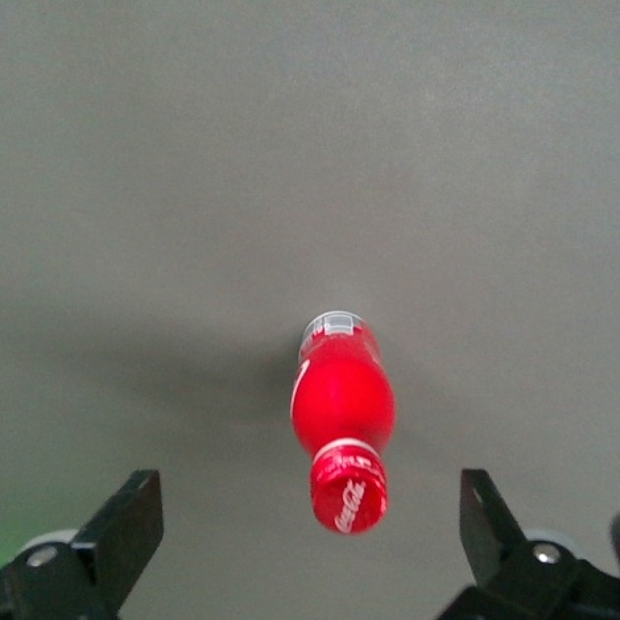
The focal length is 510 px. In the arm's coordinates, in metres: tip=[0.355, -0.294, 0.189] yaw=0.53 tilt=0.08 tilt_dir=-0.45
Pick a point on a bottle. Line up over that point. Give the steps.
Bottle: at (343, 426)
Going straight down, the gripper lands at: (307, 417)
Error right in the image ≈ 0.014 m
Error up in the image ≈ 0.000 m
Image right, in the arm's axes = (cos(yaw), sin(yaw)) = (cos(0.53), sin(0.53)) = (0.863, 0.506)
Image up, in the arm's axes = (-sin(yaw), cos(yaw)) = (-0.506, 0.863)
Move = error right × image right + error up × image up = 0.014 × (0.863, 0.506) + 0.000 × (-0.506, 0.863) = (0.012, 0.007) m
Goal = tip + move = (0.355, -0.294) + (0.012, 0.007) = (0.367, -0.287) m
Length of the move = √(0.012² + 0.007²) = 0.014 m
Already lined up (within 0.02 m)? 0.014 < 0.02, so yes
